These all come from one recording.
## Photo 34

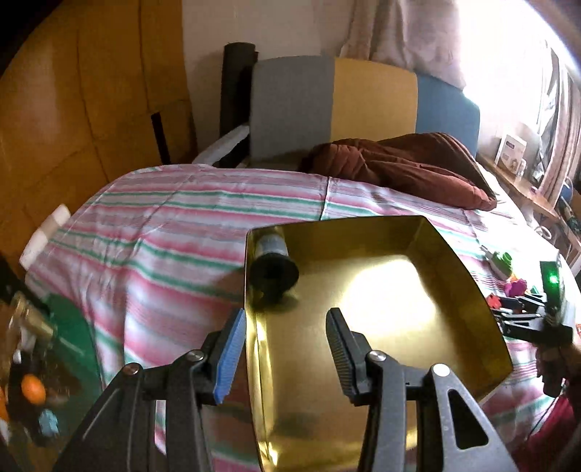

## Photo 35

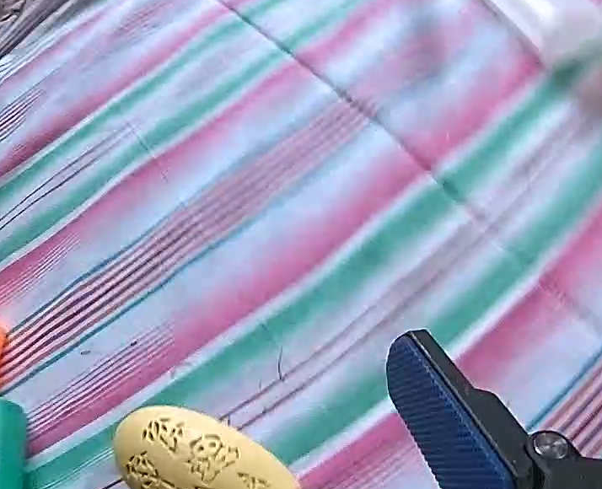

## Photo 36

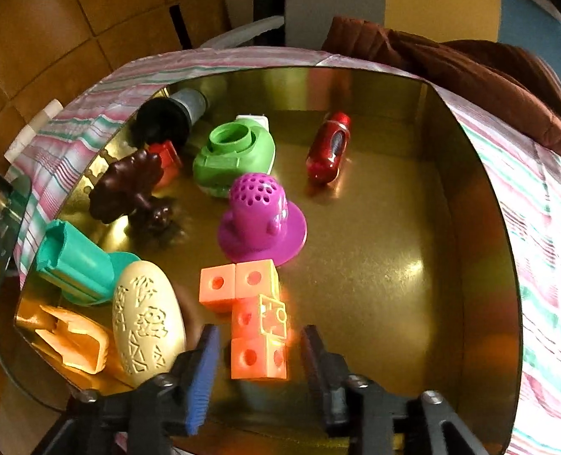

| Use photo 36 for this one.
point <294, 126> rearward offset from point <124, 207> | 8 centimetres |
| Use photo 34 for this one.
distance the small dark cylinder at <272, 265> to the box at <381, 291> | 15 centimetres |
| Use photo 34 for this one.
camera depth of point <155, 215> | 41 centimetres |
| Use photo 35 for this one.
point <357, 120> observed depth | 26 centimetres |
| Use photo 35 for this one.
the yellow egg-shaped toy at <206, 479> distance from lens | 16 centimetres |
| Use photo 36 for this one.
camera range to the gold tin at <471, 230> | 13 centimetres |
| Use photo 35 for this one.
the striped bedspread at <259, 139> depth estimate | 26 centimetres |
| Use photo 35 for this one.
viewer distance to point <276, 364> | 21 centimetres |
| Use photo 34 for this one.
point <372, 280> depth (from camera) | 29 centimetres |
